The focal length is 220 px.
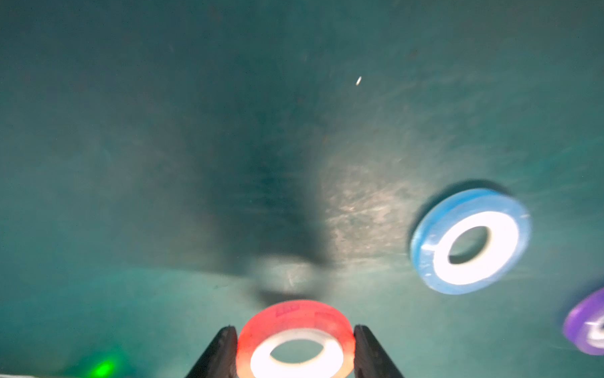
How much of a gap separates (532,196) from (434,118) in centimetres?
6.7

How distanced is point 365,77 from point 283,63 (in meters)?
0.030

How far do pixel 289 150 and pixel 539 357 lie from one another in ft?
0.761

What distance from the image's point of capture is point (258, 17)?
76 millimetres

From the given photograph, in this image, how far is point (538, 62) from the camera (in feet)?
0.285

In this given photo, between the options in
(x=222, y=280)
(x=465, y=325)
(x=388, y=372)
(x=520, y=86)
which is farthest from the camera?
(x=465, y=325)

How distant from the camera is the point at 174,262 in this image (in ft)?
0.359

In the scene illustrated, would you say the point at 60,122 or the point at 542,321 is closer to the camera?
the point at 60,122

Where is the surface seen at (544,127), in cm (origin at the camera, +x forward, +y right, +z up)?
(9.7, 10.2, 2.4)

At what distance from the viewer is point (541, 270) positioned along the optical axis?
12.8 centimetres

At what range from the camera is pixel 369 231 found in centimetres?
11.0

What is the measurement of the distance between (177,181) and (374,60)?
8.9 centimetres

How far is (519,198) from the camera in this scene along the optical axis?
10.9 centimetres

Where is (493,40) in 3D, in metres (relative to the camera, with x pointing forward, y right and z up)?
(0.083, 0.069, 0.050)

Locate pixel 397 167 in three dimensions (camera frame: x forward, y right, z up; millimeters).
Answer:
(98, 41, 9)

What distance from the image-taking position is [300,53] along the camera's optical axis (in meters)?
0.081

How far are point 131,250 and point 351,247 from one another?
0.107m

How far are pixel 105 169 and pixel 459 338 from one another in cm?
21.8

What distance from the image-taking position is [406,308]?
0.437ft

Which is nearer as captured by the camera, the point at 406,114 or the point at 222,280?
the point at 406,114

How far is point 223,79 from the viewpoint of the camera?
0.268 feet

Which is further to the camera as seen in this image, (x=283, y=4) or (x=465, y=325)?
(x=465, y=325)

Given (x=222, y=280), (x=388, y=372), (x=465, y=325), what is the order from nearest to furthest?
(x=388, y=372)
(x=222, y=280)
(x=465, y=325)
